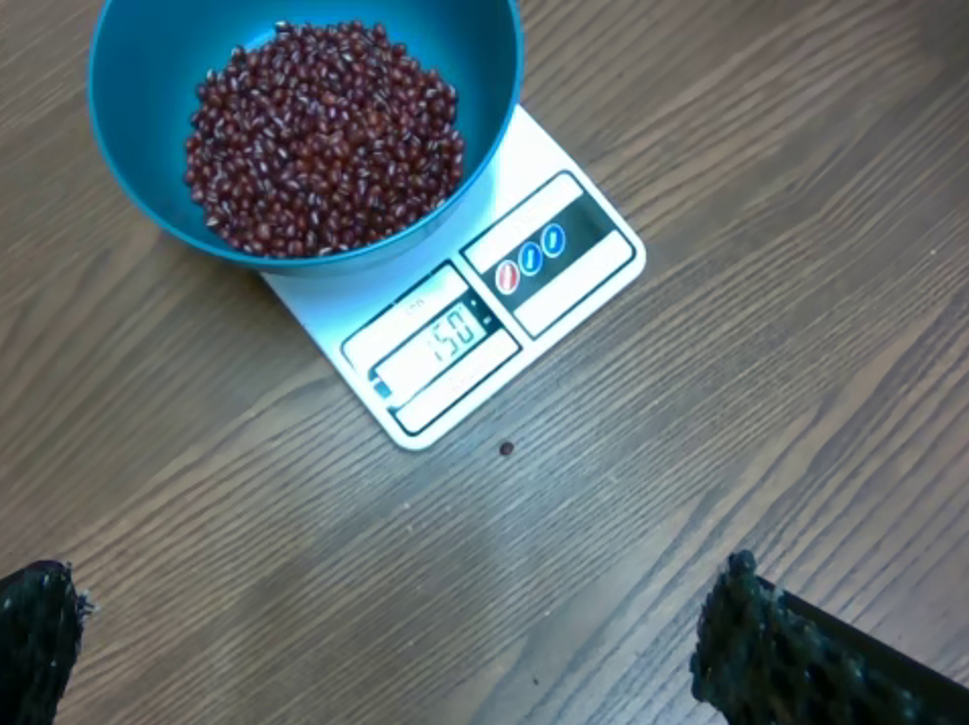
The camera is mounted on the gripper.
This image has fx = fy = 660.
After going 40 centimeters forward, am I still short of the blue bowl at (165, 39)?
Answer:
no
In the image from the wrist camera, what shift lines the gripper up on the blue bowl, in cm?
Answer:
10.4 centimeters to the left and 7.5 centimeters up
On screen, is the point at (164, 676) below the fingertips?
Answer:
yes
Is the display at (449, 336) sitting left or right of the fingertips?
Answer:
right
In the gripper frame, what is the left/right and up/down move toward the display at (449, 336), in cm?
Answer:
2.3 centimeters to the right and 5.1 centimeters down
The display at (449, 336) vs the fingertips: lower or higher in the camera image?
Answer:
higher
